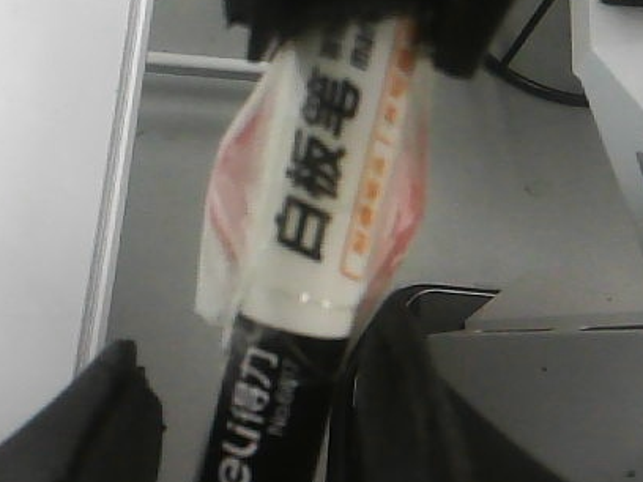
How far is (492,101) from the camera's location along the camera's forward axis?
1243 mm

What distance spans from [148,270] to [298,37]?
104.0cm

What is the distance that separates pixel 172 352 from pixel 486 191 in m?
0.53

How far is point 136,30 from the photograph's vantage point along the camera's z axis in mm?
441

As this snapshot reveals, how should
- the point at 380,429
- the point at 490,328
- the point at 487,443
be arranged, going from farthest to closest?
the point at 490,328 → the point at 380,429 → the point at 487,443

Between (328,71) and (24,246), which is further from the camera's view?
(24,246)

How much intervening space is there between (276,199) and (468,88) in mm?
1191

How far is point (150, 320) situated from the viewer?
1085 millimetres

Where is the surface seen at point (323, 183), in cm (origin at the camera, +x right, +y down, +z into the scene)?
(0.0, -0.7, 9.9)

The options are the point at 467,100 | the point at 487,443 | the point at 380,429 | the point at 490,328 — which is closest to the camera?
the point at 487,443

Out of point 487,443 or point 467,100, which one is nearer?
point 487,443

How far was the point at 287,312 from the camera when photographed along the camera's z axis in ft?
0.33

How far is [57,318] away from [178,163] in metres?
0.80

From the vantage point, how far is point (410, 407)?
10.4cm

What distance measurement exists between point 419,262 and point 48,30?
83.5 centimetres

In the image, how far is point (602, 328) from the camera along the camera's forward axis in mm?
638

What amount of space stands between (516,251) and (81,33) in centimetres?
88.6

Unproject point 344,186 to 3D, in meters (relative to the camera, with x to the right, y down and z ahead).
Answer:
(0.003, -0.007, 0.100)

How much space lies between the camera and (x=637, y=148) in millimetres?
408

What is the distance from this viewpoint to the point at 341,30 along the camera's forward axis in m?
0.10

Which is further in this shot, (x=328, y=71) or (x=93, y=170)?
(x=93, y=170)

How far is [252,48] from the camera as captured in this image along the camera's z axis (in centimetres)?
10.4

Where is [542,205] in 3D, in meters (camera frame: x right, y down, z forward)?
(0.332, -0.054, 1.201)
